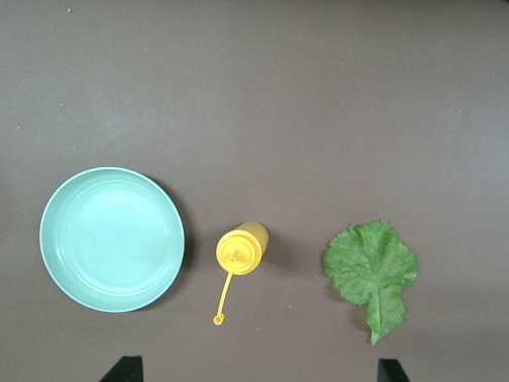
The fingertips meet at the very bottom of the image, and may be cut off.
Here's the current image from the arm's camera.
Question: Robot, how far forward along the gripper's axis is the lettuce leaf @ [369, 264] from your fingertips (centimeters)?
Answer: Roughly 38.3 centimeters ahead of the tips.

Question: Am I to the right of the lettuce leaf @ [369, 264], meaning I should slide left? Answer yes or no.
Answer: no

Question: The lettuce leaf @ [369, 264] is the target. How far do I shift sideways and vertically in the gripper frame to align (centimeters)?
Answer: It's 12.2 centimeters right and 4.3 centimeters down.

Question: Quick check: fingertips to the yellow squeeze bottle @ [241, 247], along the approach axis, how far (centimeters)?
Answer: Roughly 24.5 centimeters ahead of the tips.

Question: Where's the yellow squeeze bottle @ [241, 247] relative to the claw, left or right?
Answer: I'm going with left.

